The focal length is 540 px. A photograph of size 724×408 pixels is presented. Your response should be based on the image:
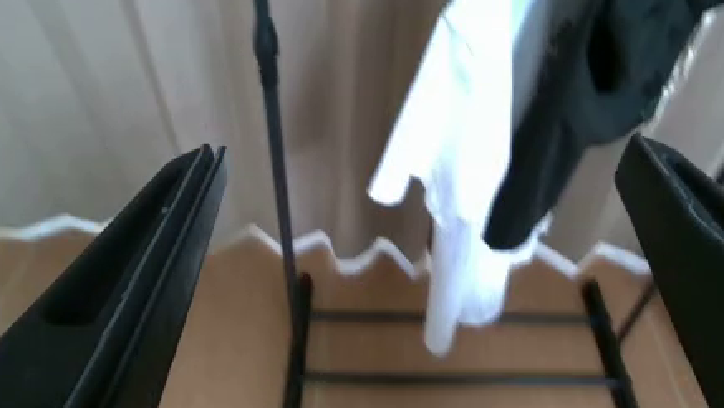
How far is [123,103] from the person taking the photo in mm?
1126

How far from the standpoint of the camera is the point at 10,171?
1.30m

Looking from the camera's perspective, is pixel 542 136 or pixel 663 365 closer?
pixel 542 136

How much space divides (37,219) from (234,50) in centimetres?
80.3

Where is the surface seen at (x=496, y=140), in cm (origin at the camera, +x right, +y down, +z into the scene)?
(14.6, -7.1, 59.0)

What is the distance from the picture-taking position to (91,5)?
3.168 ft

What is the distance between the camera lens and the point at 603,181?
1258 mm

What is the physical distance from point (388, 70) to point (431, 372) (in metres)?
0.69

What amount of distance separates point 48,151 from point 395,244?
0.84 meters

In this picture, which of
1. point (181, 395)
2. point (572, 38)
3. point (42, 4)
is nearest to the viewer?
point (572, 38)

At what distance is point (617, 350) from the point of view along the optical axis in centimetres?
126.3

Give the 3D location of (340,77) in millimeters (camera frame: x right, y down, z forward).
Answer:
(-42, -245, 1038)

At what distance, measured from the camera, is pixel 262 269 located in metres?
1.47

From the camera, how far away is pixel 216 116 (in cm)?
113.5

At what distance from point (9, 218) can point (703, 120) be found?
168.5 cm

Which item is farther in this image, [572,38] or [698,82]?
[698,82]

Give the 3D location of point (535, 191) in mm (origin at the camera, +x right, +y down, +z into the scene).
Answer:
(210, -16, 653)

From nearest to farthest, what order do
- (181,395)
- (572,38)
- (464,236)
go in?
(572,38) → (464,236) → (181,395)

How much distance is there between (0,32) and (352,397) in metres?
1.01

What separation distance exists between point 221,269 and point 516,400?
804 millimetres

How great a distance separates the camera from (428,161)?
0.63 meters

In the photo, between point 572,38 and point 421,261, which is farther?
point 421,261

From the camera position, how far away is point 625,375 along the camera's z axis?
48.23 inches
